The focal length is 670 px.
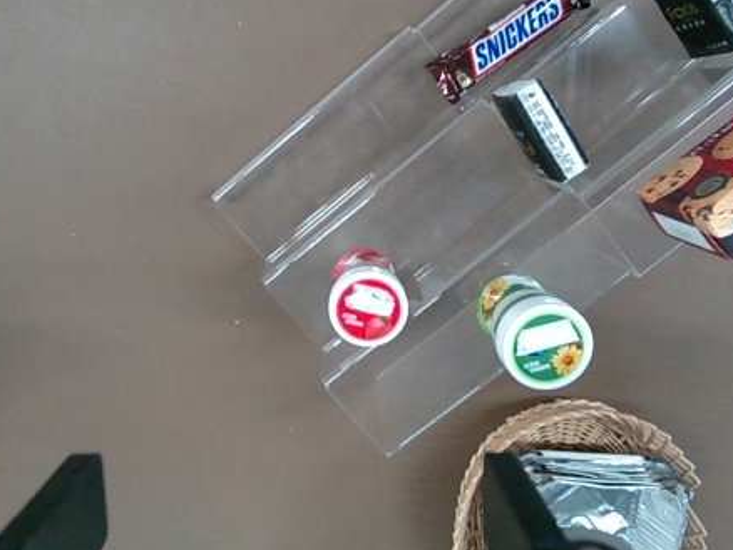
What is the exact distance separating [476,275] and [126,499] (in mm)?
403

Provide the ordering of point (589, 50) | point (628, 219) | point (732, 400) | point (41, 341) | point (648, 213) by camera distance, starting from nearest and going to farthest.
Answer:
point (648, 213), point (628, 219), point (589, 50), point (41, 341), point (732, 400)

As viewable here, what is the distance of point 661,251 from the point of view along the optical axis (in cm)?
56.1

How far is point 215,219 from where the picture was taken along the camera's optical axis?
0.60 metres

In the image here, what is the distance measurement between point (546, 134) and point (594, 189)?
0.12 meters

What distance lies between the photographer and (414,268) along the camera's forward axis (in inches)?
24.19

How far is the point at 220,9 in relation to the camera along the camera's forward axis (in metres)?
0.55

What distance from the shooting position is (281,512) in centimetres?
67.2

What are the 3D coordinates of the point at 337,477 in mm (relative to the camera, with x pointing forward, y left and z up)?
(666, 29, -198)

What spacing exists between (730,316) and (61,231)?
62.7 centimetres

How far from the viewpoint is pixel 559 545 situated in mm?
110

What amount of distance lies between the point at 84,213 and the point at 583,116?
1.480ft

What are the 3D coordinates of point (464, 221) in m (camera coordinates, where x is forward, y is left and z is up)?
(0.610, -0.089, 0.049)

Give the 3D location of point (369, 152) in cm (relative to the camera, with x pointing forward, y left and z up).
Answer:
(58.4, -0.2, 10.9)

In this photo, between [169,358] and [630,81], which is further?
[169,358]

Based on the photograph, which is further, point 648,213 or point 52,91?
point 52,91

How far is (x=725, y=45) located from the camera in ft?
1.47

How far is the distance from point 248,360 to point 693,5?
0.46 meters

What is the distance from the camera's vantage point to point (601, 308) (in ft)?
2.09

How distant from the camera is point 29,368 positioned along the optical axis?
62.4 cm

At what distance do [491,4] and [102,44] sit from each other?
333 mm

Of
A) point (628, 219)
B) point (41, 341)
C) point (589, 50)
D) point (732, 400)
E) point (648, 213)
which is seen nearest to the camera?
point (648, 213)

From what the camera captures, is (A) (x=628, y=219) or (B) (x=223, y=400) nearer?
(A) (x=628, y=219)
